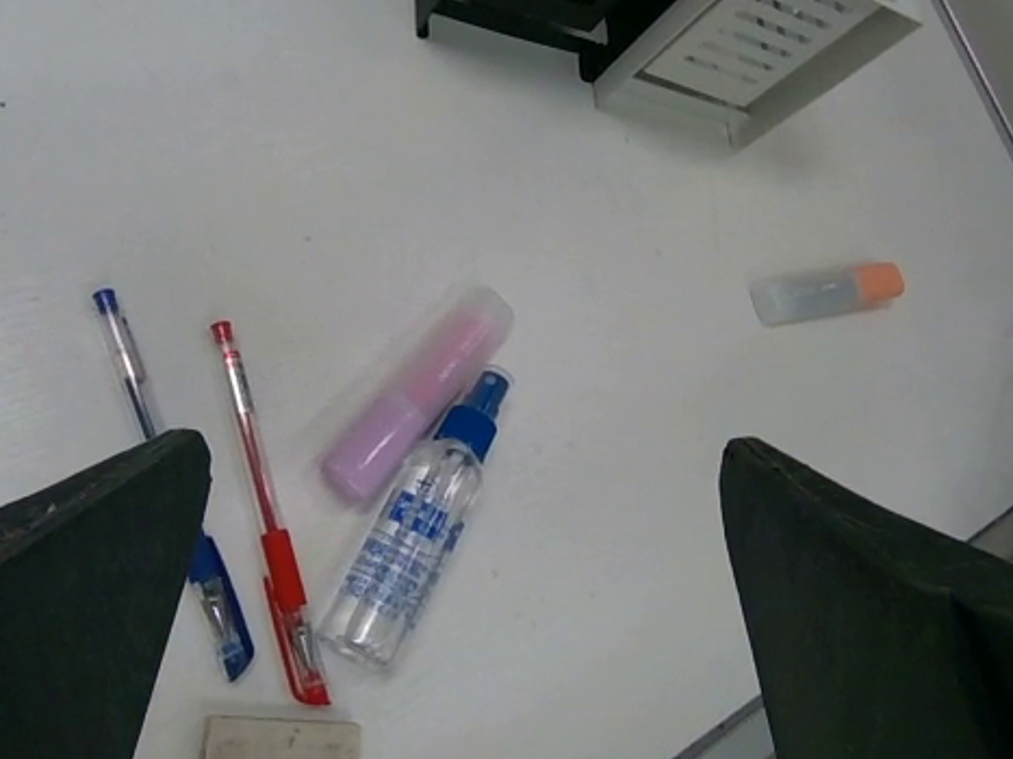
Query: What's the minimum gripper opening that fits around the pink marker? Use a full sentence.
Result: Side to side, the width of the pink marker is about 2.5 cm.
Query: For my depth test, please say which of the pink marker and the red pen @ (x=285, y=588) is the farther object. Use a full sentence.
Result: Between the pink marker and the red pen @ (x=285, y=588), the one lying at greater depth is the pink marker.
Query: At what distance from the camera does the beige eraser appear? Use a full sentence.
Result: From the viewpoint of this photo, the beige eraser is 28.1 cm away.
Query: Tell me the distance from the viewpoint to the blue pen @ (x=207, y=573). Use a full sentence.
Result: The range from the camera to the blue pen @ (x=207, y=573) is 29.5 cm.
